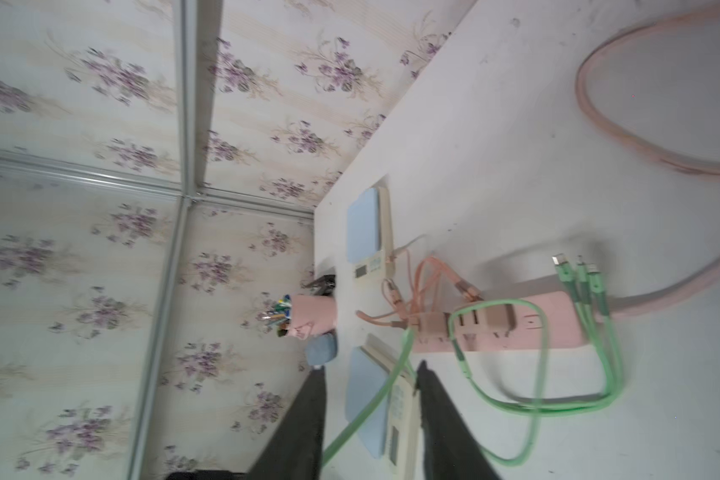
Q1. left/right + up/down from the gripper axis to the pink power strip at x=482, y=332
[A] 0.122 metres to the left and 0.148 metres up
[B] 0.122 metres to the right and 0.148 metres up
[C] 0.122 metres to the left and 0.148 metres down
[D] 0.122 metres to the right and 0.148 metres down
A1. D

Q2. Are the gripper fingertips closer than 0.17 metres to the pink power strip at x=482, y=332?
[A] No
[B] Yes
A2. A

